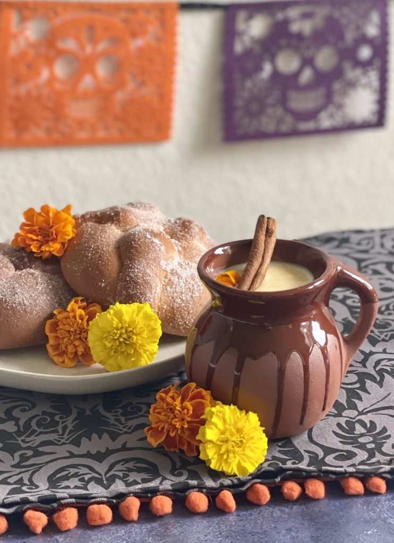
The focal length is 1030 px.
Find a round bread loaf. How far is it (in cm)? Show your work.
Pixel: (139, 262)
Endpoints: (75, 237), (207, 291)
Span in pixels = sqrt((207 - 75)**2 + (291 - 237)**2) = 143 px
Physical span ~ 10.4 cm
Distance = focal length * physical span / span in pixels = 1030 * 10.4 / 143 = 74.9 cm
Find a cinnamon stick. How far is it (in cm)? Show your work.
Pixel: (254, 254)
Endpoints: (244, 290), (264, 215)
Span in pixels = sqrt((264 - 244)**2 + (290 - 215)**2) = 78 px
Physical span ~ 4.9 cm
Distance = focal length * physical span / span in pixels = 1030 * 4.9 / 78 = 64.7 cm
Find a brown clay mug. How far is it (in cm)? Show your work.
Pixel: (276, 339)
Endpoints: (239, 407), (324, 252)
Span in pixels = sqrt((324 - 239)**2 + (407 - 252)**2) = 177 px
Physical span ~ 10.8 cm
Distance = focal length * physical span / span in pixels = 1030 * 10.8 / 177 = 62.8 cm
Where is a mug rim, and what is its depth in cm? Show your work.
Pixel: (265, 294)
Endpoints: (197, 271), (332, 273)
Span in pixels = sqrt((332 - 197)**2 + (273 - 271)**2) = 135 px
Physical span ~ 8.2 cm
Distance = focal length * physical span / span in pixels = 1030 * 8.2 / 135 = 62.6 cm
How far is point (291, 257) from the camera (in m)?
0.668
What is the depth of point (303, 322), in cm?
62.6
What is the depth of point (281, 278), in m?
0.650
